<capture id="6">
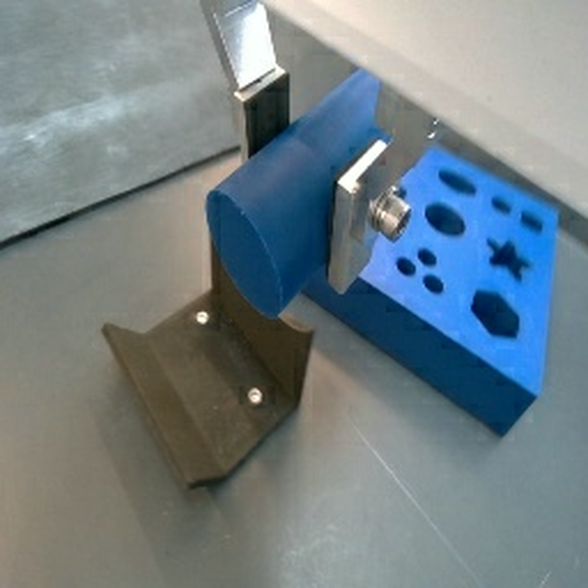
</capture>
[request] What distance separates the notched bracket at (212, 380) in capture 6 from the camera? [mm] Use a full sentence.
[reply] The distance from the camera to the notched bracket at (212, 380) in capture 6 is 292mm.
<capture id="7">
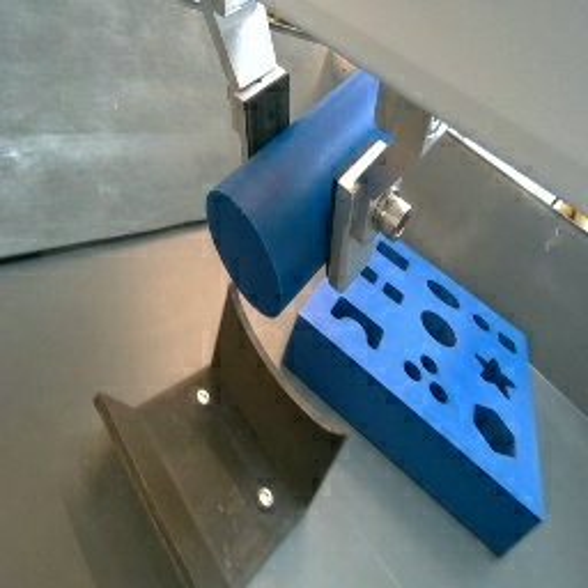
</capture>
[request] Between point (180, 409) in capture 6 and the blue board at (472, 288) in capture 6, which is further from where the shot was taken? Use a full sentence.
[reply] Of the blue board at (472, 288) in capture 6 and point (180, 409) in capture 6, the more remote from the camera is the blue board at (472, 288) in capture 6.
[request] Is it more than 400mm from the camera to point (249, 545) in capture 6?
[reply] no
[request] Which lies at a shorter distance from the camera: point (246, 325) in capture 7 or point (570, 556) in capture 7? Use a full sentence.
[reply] Comparing point (246, 325) in capture 7 and point (570, 556) in capture 7, the smaller distance from the camera belongs to point (246, 325) in capture 7.
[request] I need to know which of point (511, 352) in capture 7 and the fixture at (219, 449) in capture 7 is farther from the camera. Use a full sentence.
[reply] Between point (511, 352) in capture 7 and the fixture at (219, 449) in capture 7, the object deeper in the scene is point (511, 352) in capture 7.
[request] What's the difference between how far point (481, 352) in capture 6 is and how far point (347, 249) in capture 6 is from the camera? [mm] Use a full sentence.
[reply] How much farther point (481, 352) in capture 6 is than point (347, 249) in capture 6 from the camera: 157mm.
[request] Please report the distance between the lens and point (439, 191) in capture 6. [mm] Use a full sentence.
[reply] Point (439, 191) in capture 6 has a depth from the camera of 400mm.
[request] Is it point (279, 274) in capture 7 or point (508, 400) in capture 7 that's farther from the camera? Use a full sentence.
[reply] For point (279, 274) in capture 7 versus point (508, 400) in capture 7, the deeper object is point (508, 400) in capture 7.
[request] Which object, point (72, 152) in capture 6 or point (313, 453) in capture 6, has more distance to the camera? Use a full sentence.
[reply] Of point (72, 152) in capture 6 and point (313, 453) in capture 6, the more remote from the camera is point (72, 152) in capture 6.
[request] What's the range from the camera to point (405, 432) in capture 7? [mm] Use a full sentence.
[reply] The photo places point (405, 432) in capture 7 at a depth of 307mm.
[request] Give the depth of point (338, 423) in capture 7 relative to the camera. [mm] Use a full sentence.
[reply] Looking through the camera, point (338, 423) in capture 7 is about 328mm away.
